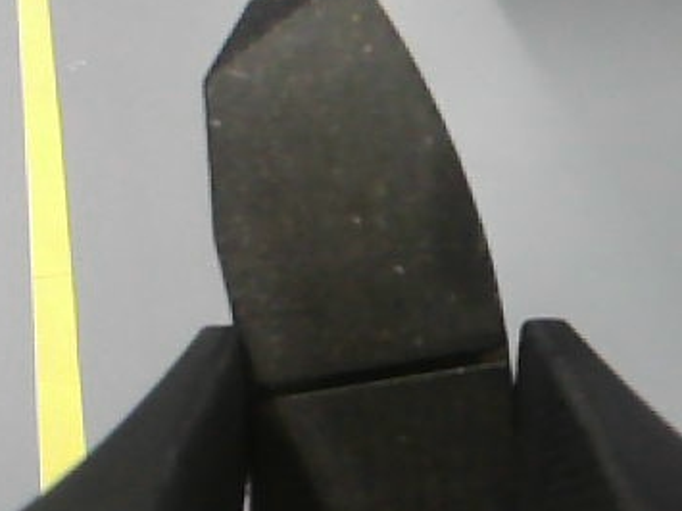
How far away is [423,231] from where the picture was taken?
12.3 cm

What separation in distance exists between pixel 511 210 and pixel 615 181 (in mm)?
235

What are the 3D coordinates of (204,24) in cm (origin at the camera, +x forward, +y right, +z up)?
(187.8, -27.5, 46.4)

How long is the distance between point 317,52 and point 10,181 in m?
1.50

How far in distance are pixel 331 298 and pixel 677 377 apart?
145.6 centimetres

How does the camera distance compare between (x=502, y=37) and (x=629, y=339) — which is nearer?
(x=629, y=339)

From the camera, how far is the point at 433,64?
1.89m

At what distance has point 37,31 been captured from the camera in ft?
5.84

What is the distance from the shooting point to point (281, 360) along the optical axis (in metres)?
0.12

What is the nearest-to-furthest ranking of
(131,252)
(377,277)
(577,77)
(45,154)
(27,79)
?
(377,277) < (131,252) < (45,154) < (27,79) < (577,77)

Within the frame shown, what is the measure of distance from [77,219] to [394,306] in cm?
143.2

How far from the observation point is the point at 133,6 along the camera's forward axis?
187.5 centimetres

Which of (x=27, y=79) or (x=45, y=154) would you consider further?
(x=27, y=79)

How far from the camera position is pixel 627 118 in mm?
1891

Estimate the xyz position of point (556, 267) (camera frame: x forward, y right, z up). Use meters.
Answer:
(1.588, 0.361, -0.021)

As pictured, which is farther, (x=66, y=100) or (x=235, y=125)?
(x=66, y=100)

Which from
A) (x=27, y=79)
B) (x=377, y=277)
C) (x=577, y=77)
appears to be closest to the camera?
(x=377, y=277)

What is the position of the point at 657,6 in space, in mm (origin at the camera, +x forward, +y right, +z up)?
(2195, 759, 594)

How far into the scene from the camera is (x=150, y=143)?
1.63 m

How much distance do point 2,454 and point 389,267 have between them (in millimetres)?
1205

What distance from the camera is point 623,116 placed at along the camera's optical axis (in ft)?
6.22

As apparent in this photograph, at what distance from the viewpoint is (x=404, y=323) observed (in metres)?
0.12
